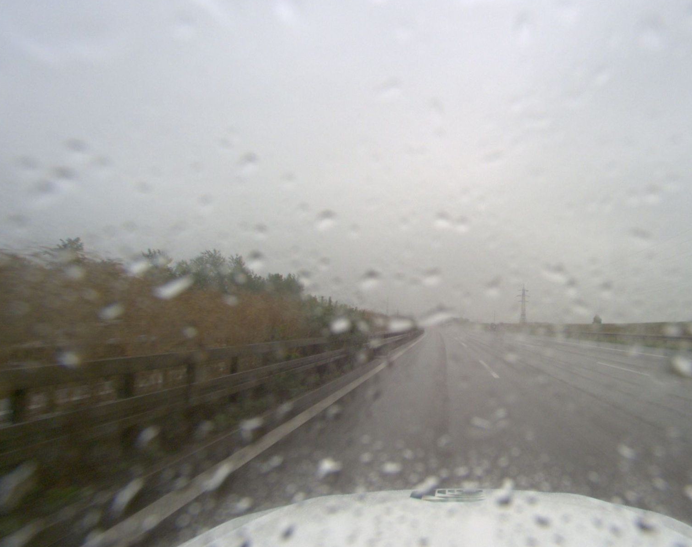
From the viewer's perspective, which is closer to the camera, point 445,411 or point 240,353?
point 445,411

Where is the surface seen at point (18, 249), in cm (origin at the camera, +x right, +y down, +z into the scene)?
(-339, -20, 567)

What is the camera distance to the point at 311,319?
533 inches

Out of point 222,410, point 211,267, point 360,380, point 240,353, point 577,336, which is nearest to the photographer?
point 222,410

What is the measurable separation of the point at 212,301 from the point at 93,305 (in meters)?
2.97

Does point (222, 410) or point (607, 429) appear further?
point (222, 410)

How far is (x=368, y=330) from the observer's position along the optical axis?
17.8 m

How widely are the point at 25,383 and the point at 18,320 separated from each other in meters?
0.85

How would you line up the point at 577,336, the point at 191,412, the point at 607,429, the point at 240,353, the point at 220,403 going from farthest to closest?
1. the point at 577,336
2. the point at 220,403
3. the point at 240,353
4. the point at 191,412
5. the point at 607,429

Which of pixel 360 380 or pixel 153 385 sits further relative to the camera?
pixel 360 380

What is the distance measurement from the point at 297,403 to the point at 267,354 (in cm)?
142

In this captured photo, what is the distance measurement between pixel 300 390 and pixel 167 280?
330cm

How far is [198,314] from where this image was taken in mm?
8240

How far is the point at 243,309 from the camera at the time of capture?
34.2ft

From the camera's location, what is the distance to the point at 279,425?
680 centimetres

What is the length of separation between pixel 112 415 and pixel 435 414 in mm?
4508

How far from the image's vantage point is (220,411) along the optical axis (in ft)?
24.2

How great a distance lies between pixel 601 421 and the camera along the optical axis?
5926 mm

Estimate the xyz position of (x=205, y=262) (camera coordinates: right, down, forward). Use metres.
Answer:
(-18.42, -1.05, 67.36)

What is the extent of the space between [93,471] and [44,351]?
172 centimetres

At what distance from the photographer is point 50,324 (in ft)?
17.4

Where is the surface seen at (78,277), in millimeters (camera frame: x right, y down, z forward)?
(-3083, 108, 6150)

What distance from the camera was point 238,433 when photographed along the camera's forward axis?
6210mm
